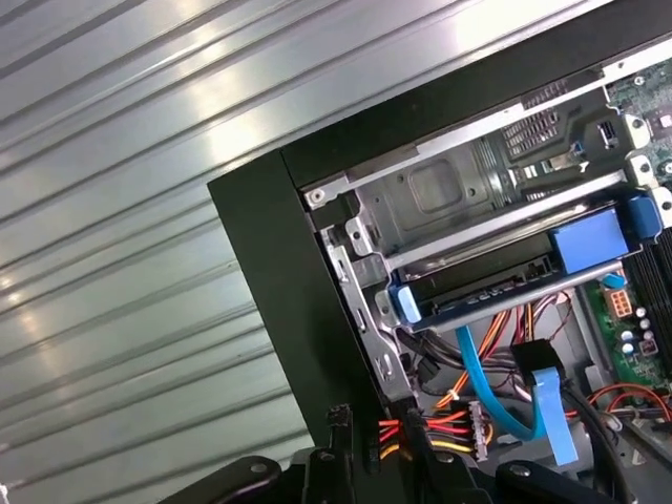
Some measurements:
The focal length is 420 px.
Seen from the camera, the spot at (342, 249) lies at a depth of 175 millimetres.
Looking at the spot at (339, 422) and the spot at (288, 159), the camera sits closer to the spot at (339, 422).
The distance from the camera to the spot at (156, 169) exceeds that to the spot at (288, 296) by 180 millimetres.
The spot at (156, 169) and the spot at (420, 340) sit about 261 millimetres from each other.
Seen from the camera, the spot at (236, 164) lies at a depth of 350 millimetres.
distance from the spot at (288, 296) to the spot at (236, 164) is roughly 208 millimetres
